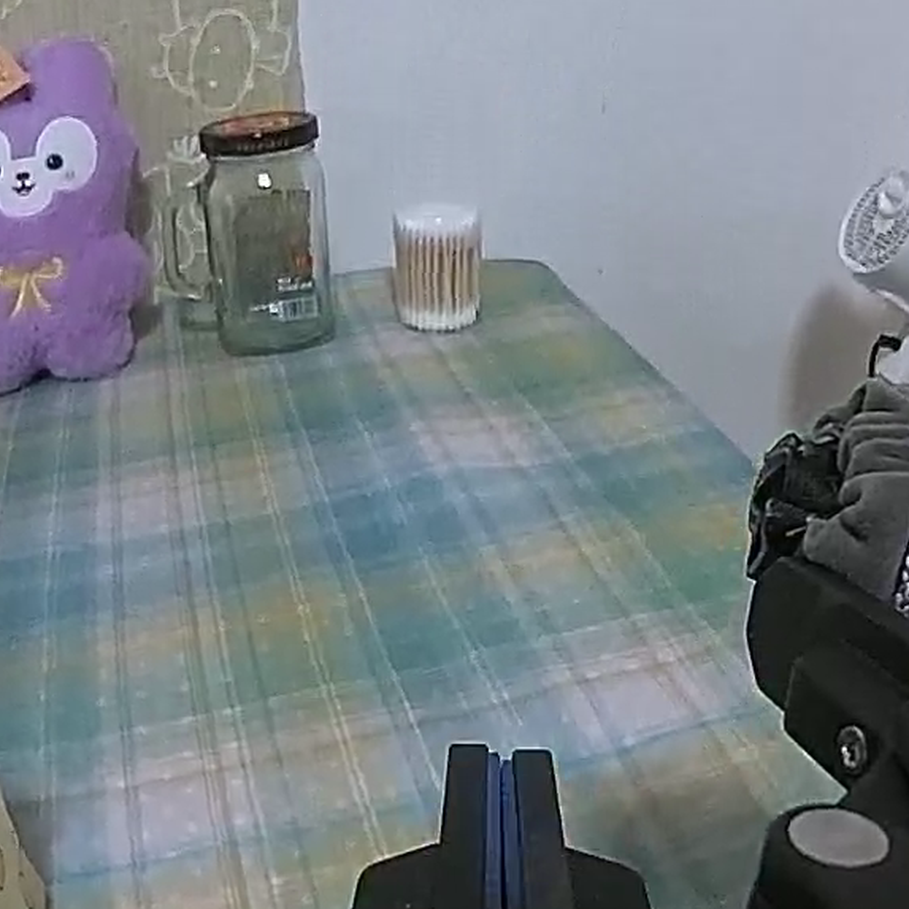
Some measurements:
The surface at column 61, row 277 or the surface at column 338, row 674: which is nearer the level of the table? The surface at column 338, row 674.
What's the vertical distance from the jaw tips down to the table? 14.4 centimeters.
